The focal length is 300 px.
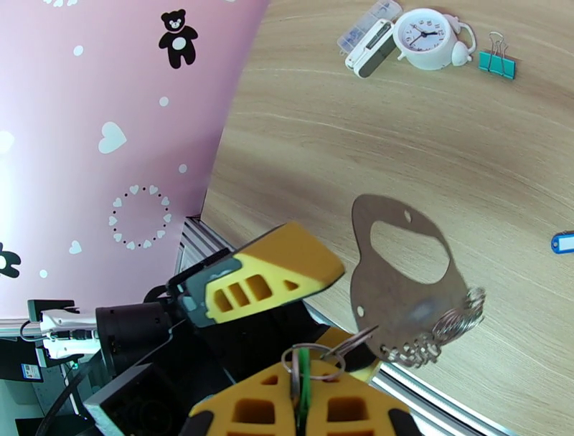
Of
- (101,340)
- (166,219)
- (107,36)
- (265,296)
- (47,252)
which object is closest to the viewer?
(265,296)

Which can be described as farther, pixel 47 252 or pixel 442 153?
pixel 47 252

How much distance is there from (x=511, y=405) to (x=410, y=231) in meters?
0.285

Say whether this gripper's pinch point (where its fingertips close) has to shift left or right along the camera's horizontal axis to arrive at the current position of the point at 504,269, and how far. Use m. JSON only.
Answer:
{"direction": "right", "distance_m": 0.237}

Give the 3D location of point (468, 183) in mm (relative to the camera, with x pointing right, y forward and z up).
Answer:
(205, 316, 51)

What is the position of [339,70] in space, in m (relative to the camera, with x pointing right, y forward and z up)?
(0.068, 0.439, 0.252)

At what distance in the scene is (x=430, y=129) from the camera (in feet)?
1.140

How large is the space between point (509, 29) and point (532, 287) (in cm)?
33.8

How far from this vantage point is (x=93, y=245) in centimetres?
58.0

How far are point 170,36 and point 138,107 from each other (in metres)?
0.177

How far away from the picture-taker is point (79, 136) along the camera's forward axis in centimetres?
47.1

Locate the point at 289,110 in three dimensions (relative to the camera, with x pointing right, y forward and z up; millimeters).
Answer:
(-15, 509, 204)

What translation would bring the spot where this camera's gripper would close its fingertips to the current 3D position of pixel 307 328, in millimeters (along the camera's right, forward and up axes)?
(3, 84, -13)

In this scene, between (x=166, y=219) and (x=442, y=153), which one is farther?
(x=166, y=219)

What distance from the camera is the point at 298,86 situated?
0.497 m

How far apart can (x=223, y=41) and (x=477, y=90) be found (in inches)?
22.62

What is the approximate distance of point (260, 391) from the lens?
71 millimetres

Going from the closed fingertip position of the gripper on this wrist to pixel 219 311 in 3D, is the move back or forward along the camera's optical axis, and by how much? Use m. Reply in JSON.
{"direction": "forward", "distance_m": 0.040}

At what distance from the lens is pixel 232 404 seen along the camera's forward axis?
6.5cm

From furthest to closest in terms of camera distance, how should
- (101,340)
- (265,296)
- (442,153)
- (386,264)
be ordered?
1. (386,264)
2. (442,153)
3. (101,340)
4. (265,296)

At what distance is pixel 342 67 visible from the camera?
0.435 m

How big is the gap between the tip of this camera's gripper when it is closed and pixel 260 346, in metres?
0.074

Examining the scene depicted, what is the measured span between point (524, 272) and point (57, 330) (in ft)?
1.813

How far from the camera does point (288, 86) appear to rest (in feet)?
1.687

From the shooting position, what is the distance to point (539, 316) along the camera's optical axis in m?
0.245

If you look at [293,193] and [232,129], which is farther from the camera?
[232,129]

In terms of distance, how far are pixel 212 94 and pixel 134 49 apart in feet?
0.759
